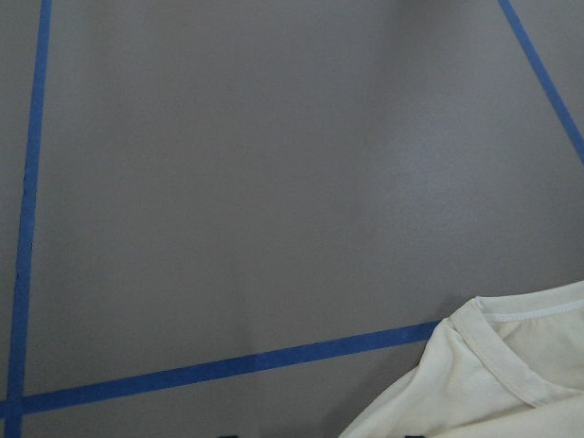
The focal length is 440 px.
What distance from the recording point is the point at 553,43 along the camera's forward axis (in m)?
0.34

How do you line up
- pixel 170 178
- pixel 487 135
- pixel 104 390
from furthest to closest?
pixel 487 135 > pixel 170 178 > pixel 104 390

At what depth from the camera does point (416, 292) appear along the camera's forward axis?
254 mm

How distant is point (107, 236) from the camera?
24.9 centimetres

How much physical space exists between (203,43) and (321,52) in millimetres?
84

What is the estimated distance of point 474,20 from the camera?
0.34 m

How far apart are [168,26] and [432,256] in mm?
241

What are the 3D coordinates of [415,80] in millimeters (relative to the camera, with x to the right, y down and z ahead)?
(87, -98, 313)

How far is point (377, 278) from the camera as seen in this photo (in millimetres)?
255

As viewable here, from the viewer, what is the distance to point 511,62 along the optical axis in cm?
32.8

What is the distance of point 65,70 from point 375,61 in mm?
212

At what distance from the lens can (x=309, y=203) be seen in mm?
270

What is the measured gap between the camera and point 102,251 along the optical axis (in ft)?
0.80

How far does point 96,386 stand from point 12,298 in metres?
0.07

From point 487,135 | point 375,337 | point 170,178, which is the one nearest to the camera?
point 375,337

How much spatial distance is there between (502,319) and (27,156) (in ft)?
0.96

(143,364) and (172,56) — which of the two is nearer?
(143,364)

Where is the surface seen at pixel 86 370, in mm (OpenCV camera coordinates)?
(-104, 77, 222)

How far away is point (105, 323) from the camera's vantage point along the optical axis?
0.23 meters

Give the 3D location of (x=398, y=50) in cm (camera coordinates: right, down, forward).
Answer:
(7.8, -12.3, 32.3)

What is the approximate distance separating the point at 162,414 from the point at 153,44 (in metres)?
0.24

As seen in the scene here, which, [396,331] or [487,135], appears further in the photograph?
[487,135]

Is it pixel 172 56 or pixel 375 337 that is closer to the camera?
pixel 375 337
